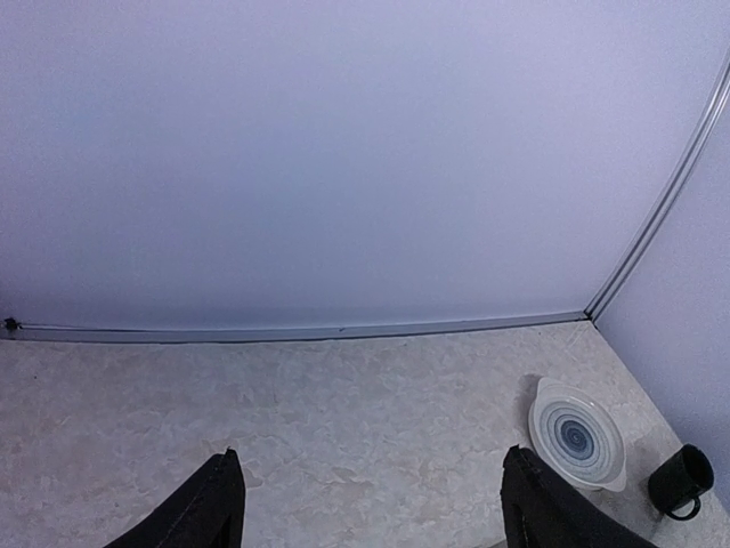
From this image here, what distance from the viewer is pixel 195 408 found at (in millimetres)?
417

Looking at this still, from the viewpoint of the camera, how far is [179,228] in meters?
0.43

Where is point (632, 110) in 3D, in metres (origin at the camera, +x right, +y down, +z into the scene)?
(0.437, -0.270, 0.524)

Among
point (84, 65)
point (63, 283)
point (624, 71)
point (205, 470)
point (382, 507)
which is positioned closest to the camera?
point (205, 470)

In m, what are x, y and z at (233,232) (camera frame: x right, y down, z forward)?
(-0.157, -0.050, 0.458)

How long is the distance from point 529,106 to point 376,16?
0.24m

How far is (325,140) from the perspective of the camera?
0.42m

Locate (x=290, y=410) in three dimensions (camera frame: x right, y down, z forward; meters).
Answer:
(-0.090, 0.161, 0.455)

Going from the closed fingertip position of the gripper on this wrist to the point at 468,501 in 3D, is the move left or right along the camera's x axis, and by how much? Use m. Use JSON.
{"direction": "right", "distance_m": 0.119}

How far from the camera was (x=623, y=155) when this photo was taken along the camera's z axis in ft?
1.92

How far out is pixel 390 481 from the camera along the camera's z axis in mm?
417

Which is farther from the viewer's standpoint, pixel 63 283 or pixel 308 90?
pixel 63 283

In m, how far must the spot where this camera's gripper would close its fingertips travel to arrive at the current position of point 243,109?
0.37

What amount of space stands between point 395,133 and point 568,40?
0.886 ft

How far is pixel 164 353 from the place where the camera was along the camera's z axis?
460 mm

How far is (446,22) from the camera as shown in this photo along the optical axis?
0.37 metres

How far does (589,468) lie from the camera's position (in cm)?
48.0

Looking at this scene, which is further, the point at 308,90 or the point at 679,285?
the point at 679,285

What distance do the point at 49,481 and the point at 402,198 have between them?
0.53 meters

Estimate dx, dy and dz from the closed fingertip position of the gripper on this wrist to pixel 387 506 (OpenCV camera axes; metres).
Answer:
(0.021, 0.201, 0.295)

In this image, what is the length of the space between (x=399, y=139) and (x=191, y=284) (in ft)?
1.03

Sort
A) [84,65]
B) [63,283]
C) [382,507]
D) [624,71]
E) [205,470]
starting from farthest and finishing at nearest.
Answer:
[624,71], [63,283], [382,507], [84,65], [205,470]

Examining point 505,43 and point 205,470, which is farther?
point 505,43

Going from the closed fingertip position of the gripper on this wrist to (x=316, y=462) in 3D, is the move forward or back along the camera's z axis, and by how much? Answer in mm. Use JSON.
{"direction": "forward", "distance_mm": 317}

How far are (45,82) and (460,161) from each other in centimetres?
48.8

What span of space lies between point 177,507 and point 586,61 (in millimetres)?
612

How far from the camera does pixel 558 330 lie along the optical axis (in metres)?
0.76
